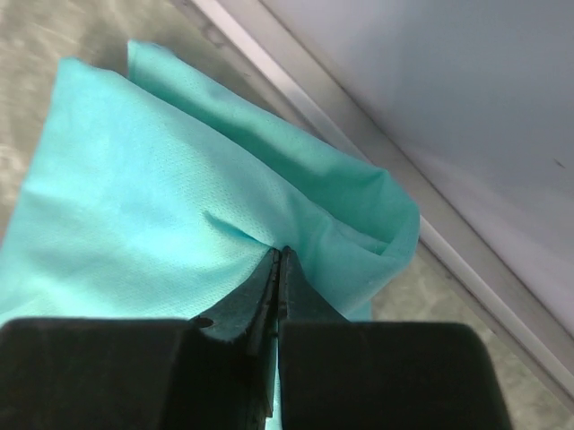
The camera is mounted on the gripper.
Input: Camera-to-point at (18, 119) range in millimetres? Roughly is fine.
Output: It's about 183 millimetres away.
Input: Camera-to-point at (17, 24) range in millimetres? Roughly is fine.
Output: It's about 173 millimetres away.
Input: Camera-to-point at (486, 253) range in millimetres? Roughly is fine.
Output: It's about 192 millimetres away.
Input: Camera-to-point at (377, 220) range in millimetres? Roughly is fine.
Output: It's about 156 millimetres away.
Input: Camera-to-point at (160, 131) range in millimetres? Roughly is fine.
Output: It's about 137 millimetres away.
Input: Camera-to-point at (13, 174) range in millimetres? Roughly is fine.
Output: It's about 189 millimetres away.
